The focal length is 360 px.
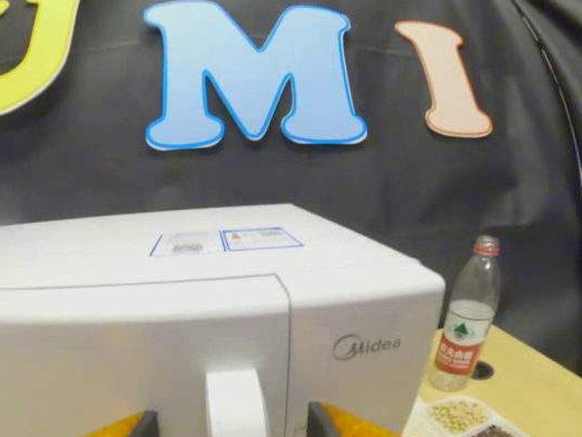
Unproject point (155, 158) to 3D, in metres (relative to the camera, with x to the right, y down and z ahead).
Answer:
(-0.196, -0.104, 0.482)

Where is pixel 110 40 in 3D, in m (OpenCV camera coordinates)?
(-0.268, -0.339, 0.443)

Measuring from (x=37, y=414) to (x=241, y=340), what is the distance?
11.0 cm

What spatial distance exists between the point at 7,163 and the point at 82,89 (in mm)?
172

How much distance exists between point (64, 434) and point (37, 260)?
0.376ft

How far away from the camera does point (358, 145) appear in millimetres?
571

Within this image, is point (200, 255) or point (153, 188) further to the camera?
point (153, 188)

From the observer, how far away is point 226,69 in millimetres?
503

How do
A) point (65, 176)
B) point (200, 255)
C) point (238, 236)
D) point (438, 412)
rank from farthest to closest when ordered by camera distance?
point (65, 176) > point (438, 412) > point (238, 236) > point (200, 255)

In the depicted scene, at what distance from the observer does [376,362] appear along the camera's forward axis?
0.470 ft

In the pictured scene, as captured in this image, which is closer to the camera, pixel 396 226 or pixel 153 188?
pixel 153 188

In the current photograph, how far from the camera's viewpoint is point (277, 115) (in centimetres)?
54.6

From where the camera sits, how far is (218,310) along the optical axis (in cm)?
12.3

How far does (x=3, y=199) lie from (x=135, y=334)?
0.46m

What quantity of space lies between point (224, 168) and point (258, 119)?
0.11 metres

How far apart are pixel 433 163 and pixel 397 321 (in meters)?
0.54

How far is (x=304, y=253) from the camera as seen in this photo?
0.617 feet

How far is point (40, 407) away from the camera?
0.349 feet

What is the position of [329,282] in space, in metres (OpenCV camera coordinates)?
(0.016, 0.030, 0.143)

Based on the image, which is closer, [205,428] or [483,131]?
[205,428]

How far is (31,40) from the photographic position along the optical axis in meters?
0.39

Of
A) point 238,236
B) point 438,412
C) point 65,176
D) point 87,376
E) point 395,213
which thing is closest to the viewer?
point 87,376

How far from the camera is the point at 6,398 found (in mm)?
101
